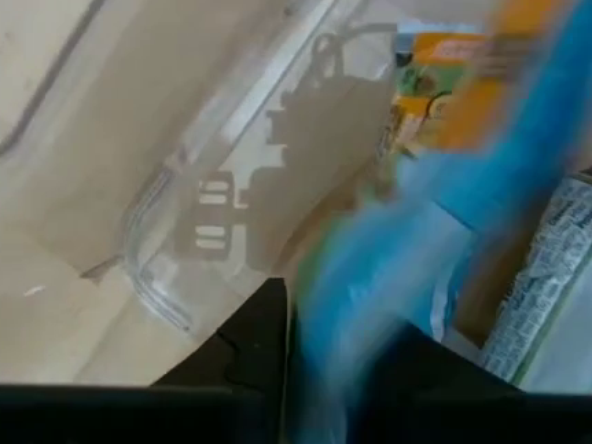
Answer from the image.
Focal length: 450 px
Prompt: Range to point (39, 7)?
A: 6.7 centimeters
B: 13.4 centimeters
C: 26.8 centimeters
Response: B: 13.4 centimeters

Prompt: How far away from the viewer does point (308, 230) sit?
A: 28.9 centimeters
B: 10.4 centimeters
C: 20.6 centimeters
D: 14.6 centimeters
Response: D: 14.6 centimeters

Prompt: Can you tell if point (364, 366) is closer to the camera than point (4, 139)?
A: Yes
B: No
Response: A: Yes

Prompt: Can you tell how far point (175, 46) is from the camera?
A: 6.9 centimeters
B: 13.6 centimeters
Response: B: 13.6 centimeters

